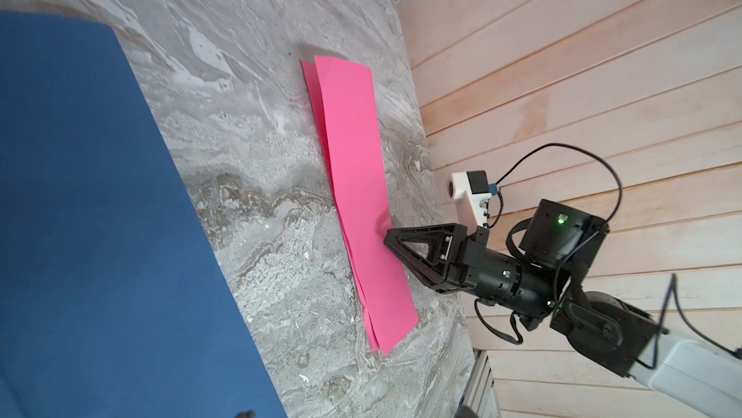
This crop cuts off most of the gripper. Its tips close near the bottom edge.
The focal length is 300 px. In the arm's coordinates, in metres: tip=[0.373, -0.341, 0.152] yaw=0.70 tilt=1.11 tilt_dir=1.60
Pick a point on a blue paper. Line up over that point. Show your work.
Blue paper: at (77, 258)
Going straight down, the gripper lands at: (179, 386)
Error right in the picture ≈ -0.058 m
Error up in the picture ≈ 0.060 m
Picture right, in the arm's axes = (cos(yaw), sin(yaw)) = (cos(0.70), sin(0.70)) = (0.765, 0.644)
Picture up, in the arm's axes = (-sin(yaw), cos(yaw)) = (-0.644, 0.765)
Move = error right · picture right + error up · picture up = -0.058 · (0.765, 0.644) + 0.060 · (-0.644, 0.765) = (-0.083, 0.009) m
Target = tip + move = (0.373, -0.341) + (-0.083, 0.009) = (0.290, -0.332) m
Distance to move = √((-0.083)² + 0.009²) = 0.083 m
Lined up before moving (within 0.02 m)? 0.083 ≥ 0.02, so no
